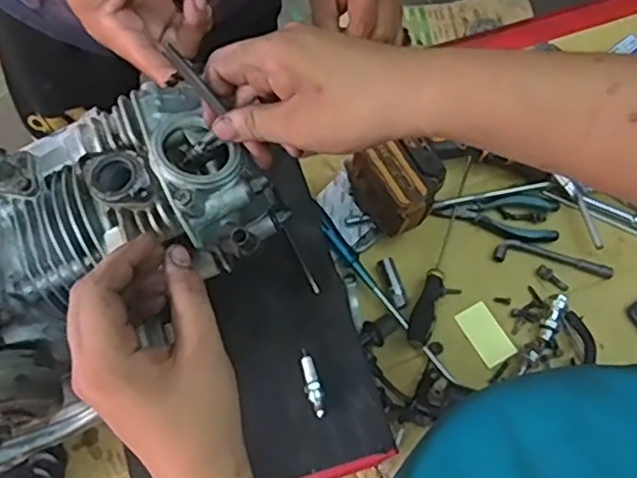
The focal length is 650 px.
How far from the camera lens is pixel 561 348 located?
2.514 ft

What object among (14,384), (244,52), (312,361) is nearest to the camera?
(244,52)

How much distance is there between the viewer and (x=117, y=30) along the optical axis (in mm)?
471

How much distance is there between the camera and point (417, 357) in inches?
29.81

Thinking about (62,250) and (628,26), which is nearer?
(62,250)

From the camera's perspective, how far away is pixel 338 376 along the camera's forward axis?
591 millimetres

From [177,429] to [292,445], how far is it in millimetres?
247

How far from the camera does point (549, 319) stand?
30.18 inches

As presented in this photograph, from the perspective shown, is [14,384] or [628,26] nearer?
[14,384]

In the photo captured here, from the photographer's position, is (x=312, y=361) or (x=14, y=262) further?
(x=312, y=361)

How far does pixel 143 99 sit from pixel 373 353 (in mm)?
427

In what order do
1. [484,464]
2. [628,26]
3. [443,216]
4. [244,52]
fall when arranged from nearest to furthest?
[484,464] < [244,52] < [443,216] < [628,26]

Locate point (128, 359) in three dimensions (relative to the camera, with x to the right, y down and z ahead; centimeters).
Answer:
(-9.7, 6.2, 33.2)

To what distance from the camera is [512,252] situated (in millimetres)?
822

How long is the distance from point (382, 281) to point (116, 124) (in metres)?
0.435

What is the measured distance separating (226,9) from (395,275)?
15.83 inches

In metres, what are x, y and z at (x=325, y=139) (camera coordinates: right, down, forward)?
(0.004, -0.058, 0.374)

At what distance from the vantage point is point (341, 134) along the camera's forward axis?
0.373 m

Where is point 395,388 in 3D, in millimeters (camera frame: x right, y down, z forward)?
(88, 170, 736)

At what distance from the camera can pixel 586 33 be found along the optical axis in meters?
0.953

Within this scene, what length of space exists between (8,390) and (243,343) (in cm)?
23.8

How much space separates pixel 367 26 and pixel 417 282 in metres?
0.344

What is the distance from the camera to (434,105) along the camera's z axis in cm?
36.2
